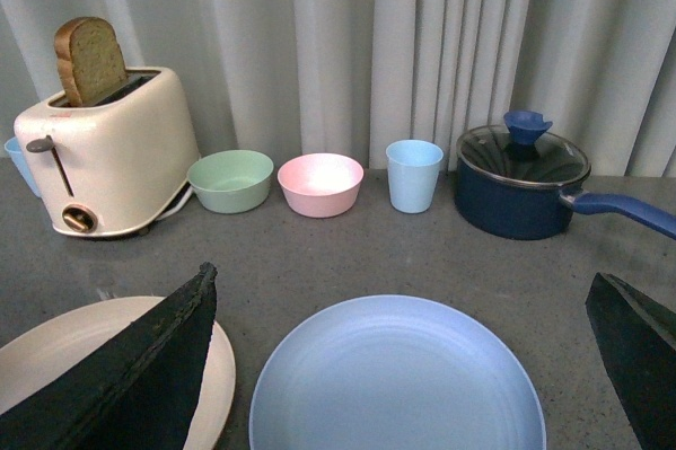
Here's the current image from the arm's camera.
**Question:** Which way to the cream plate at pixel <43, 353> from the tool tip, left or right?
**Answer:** left

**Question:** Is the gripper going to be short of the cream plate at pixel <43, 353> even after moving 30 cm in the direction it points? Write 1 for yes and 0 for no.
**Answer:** 0

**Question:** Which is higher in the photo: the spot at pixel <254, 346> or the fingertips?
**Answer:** the fingertips

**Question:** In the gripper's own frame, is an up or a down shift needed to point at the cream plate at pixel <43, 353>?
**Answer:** down

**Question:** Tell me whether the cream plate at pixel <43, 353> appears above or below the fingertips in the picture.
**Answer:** below

